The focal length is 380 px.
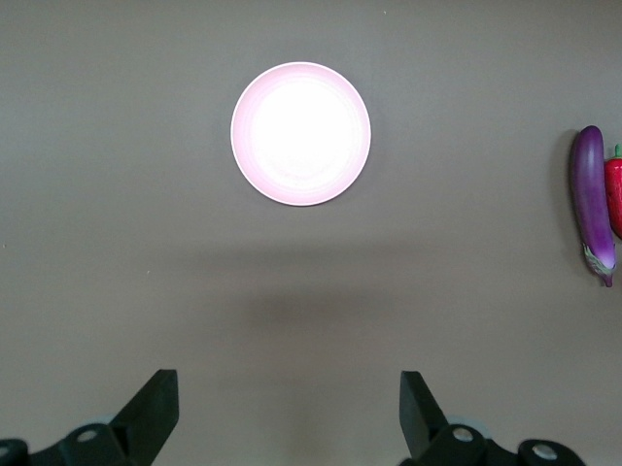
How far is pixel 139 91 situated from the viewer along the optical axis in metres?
0.540

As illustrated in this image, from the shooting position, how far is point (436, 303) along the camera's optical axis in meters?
0.599

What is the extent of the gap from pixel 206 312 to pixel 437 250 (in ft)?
1.236

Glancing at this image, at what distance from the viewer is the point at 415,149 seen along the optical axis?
559mm

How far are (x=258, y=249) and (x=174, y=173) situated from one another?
169 mm

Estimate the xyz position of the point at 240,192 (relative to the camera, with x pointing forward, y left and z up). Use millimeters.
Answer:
(567, 110, 67)

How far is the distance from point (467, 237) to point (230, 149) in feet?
1.264

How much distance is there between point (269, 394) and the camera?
0.624 meters

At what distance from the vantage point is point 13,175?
558mm

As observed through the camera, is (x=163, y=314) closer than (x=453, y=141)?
No

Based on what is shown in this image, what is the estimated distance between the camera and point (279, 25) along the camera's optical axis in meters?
0.527

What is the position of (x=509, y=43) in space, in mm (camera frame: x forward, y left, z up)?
(534, -280, 278)

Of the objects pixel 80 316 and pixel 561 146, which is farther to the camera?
pixel 80 316

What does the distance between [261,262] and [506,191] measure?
0.390 m

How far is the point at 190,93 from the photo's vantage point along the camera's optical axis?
54.2 cm

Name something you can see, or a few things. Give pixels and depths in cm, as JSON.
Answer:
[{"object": "eggplant", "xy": [592, 203], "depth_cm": 54.2}]

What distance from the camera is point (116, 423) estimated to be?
114 millimetres

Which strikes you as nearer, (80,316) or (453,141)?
(453,141)
